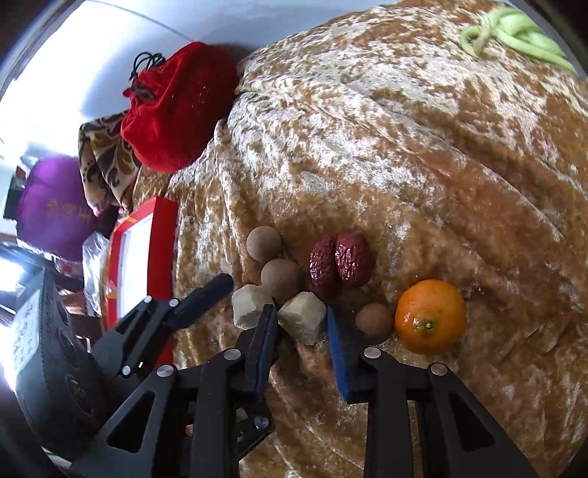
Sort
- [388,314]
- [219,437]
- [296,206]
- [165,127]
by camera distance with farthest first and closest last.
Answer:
[165,127], [296,206], [388,314], [219,437]

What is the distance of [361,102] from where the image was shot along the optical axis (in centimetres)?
9.4

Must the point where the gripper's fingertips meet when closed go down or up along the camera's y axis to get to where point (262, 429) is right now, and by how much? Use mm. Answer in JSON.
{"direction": "down", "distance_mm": 50}

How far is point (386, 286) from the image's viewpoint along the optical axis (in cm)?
10.4

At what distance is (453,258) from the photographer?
8.4cm

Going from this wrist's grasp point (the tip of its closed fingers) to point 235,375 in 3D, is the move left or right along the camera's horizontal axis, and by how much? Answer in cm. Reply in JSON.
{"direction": "left", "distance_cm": 2.4}

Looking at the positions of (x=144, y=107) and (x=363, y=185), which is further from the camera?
(x=144, y=107)

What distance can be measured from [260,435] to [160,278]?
18.6 cm

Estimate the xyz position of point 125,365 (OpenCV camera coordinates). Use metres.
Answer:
(-0.103, 0.067, 0.091)

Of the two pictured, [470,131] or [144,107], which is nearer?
[470,131]

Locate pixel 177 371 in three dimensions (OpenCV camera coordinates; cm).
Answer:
(-4.5, 4.4, 6.6)

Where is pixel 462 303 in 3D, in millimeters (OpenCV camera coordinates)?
(66, 21, 73)

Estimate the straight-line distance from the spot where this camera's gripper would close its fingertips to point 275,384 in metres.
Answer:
0.05

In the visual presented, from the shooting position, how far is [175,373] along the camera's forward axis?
64 mm

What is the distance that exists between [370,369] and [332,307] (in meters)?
0.05

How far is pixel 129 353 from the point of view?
0.10 metres

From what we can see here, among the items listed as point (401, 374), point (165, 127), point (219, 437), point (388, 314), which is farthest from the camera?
point (165, 127)

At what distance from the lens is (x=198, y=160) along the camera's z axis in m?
0.21

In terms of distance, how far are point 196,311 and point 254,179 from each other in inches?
4.07

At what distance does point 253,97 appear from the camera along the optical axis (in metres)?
0.17

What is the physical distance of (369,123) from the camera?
96 millimetres

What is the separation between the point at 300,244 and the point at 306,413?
105 mm

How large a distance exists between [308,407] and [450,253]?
0.12 m

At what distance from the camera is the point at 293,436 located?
11.5 centimetres

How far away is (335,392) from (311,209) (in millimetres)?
107

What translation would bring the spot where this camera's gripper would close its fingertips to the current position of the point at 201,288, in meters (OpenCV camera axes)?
(-0.071, -0.011, 0.018)

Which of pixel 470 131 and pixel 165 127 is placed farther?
pixel 165 127
